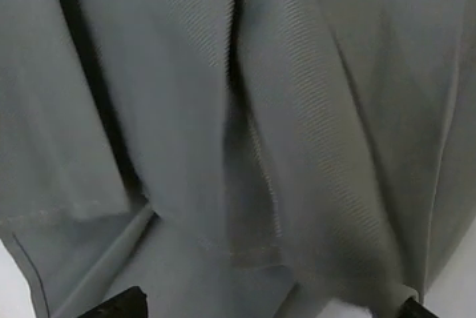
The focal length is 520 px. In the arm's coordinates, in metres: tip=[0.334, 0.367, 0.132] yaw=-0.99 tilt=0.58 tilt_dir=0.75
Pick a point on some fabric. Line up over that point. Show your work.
Fabric: pixel (274, 104)
Where the gripper would land: (301, 203)
Gap right in the picture ≈ 0.001 m
Gap up in the picture ≈ 0.053 m
Picture right, in the arm's axes = (cos(yaw), sin(yaw)) = (cos(-0.99), sin(-0.99)) = (0.549, -0.836)
Picture up, in the arm's axes = (-sin(yaw), cos(yaw)) = (0.836, 0.549)
Move = gap right × picture right + gap up × picture up = 0.001 × (0.549, -0.836) + 0.053 × (0.836, 0.549) = (0.045, 0.028) m
Goal = tip + move = (0.334, 0.367) + (0.045, 0.028) = (0.379, 0.395) m
Length of the move = √(0.045² + 0.028²) = 0.053 m
Already lined up (within 0.02 m)? 0.053 ≥ 0.02, so no
